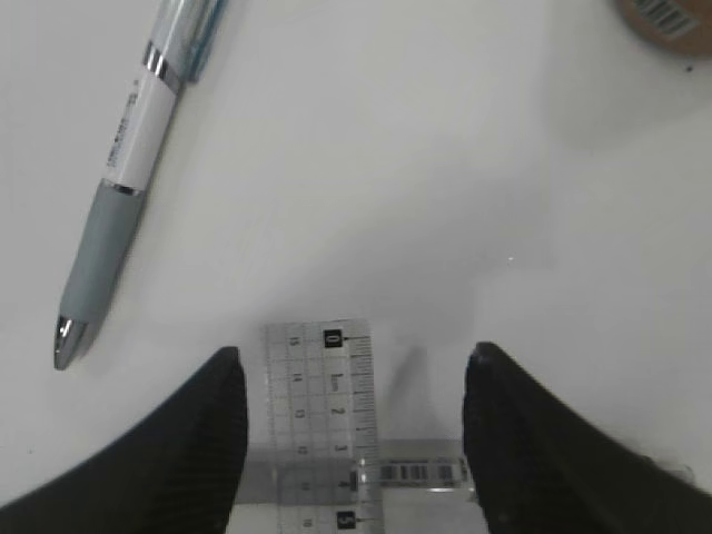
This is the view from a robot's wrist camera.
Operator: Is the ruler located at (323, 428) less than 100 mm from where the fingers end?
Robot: Yes
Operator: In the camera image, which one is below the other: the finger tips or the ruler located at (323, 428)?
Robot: The ruler located at (323, 428)
